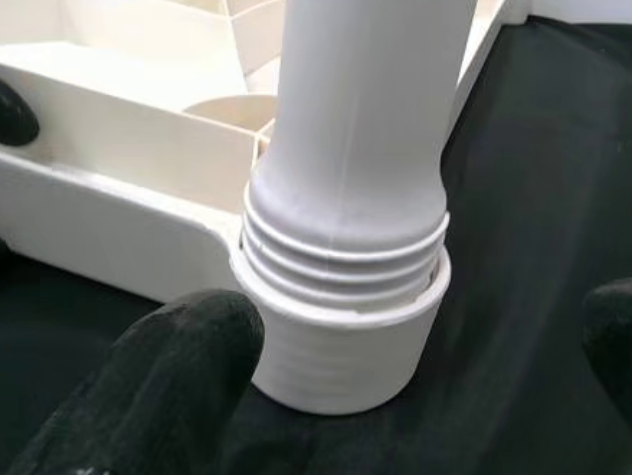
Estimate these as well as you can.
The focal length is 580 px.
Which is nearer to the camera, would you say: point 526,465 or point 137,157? Point 526,465.
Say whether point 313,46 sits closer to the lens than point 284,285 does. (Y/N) Y.
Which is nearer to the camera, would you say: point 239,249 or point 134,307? Point 239,249.
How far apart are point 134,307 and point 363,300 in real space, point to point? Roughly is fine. 8 cm.
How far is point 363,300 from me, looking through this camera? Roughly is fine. 13 cm.
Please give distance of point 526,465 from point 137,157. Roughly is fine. 14 cm.
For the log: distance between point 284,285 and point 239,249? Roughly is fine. 2 cm.
